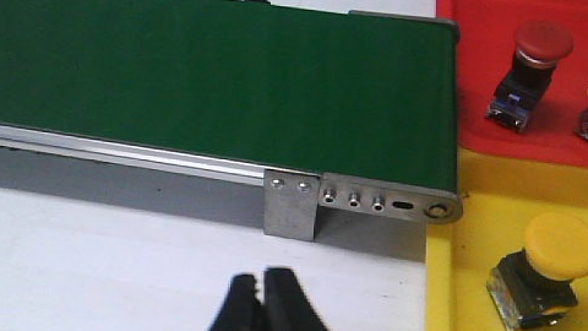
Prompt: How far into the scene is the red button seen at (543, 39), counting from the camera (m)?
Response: 0.403 metres

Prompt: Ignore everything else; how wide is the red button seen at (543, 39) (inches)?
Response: 1.4 inches

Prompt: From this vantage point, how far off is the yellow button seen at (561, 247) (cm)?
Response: 30.4 centimetres

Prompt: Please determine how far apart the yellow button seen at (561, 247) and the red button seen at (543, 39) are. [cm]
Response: 16.2 centimetres

